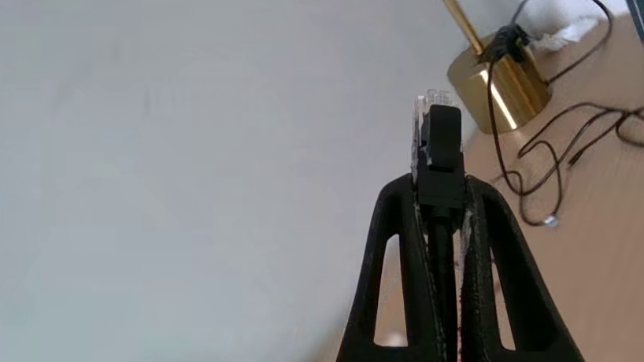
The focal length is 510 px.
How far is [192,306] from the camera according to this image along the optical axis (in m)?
0.540

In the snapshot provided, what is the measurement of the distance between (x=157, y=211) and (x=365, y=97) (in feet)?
1.011

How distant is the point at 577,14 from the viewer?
0.828m

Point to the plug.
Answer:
(433,123)

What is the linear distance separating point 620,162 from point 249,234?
0.417 m

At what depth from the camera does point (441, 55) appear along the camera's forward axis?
78.3 cm

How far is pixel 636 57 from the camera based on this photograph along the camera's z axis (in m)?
0.656

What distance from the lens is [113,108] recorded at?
1.710ft

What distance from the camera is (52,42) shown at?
50.0 centimetres

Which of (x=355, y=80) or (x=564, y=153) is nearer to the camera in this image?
(x=564, y=153)

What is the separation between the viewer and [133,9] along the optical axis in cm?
54.2

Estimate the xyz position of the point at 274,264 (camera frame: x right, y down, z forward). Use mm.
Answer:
(-52, 96, 595)

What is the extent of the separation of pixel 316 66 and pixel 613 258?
412 millimetres

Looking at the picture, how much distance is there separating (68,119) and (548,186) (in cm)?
50.3

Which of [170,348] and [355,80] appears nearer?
[170,348]

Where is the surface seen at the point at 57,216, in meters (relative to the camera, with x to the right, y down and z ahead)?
(-0.232, 0.032, 0.485)

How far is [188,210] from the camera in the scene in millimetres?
549

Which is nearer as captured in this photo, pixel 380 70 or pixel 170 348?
pixel 170 348
